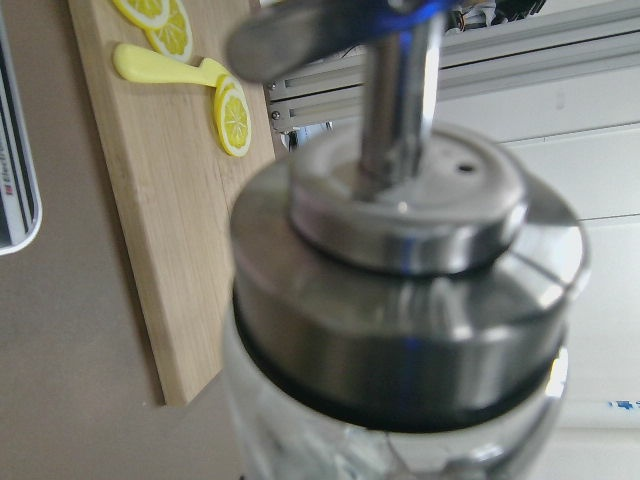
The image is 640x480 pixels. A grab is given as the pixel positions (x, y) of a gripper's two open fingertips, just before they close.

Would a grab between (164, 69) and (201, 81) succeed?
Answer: No

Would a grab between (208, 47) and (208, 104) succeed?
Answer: No

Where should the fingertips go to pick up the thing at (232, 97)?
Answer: [[218, 156], [224, 63]]

